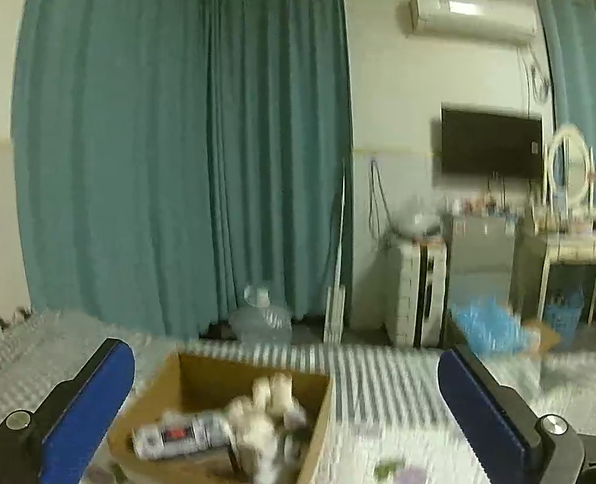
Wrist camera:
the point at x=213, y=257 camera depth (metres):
2.4
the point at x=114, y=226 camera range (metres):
1.3
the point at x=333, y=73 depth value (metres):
2.2
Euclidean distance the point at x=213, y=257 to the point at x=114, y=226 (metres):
1.1
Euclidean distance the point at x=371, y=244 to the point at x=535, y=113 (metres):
1.4
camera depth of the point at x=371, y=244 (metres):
2.3
